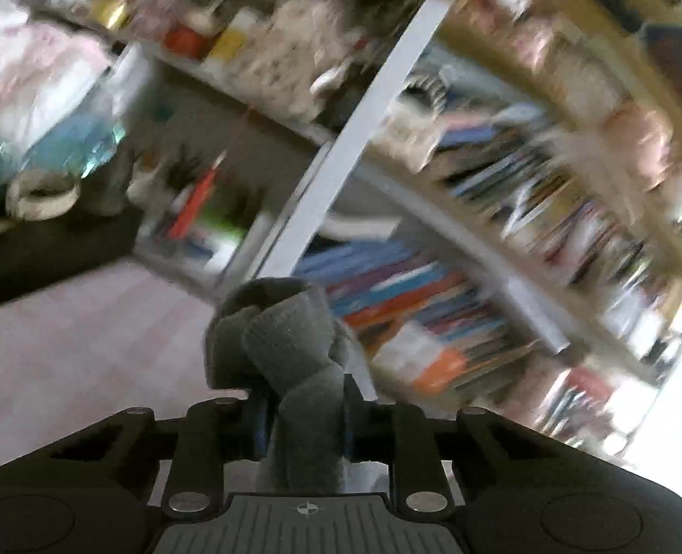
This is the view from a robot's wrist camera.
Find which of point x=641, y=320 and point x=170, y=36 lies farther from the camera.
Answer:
point x=641, y=320
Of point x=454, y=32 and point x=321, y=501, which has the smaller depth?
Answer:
point x=321, y=501
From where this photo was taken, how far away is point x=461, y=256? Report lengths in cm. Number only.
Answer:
78.1
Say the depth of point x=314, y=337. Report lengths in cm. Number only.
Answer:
12.1
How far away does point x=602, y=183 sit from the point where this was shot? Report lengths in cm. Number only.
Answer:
66.2
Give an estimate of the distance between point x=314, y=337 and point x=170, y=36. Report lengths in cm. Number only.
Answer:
64.6
